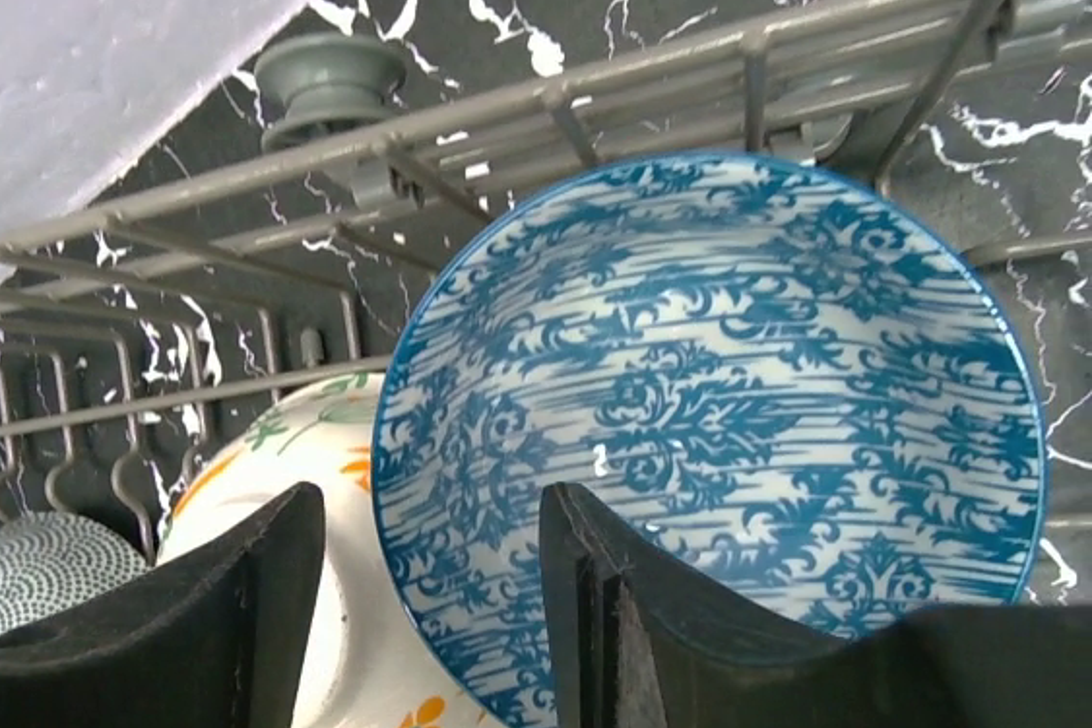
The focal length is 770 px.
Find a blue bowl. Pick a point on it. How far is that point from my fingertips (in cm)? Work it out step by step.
Where the fingertips would meet: pixel (431, 497), depth ~ 14.9 cm
Blue bowl: pixel (724, 424), depth ~ 16.5 cm
Forward = object depth - fingertip depth = 16.5 - 14.9 = 1.6 cm
Right of the fingertips ~ 6.3 cm
Down from the fingertips ~ -1.4 cm
Total distance = sqrt(forward**2 + right**2 + down**2) = sqrt(1.6**2 + 6.3**2 + (-1.4)**2) = 6.6 cm
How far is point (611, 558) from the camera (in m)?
0.104
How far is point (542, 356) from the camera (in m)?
0.165
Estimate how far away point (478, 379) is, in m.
0.160
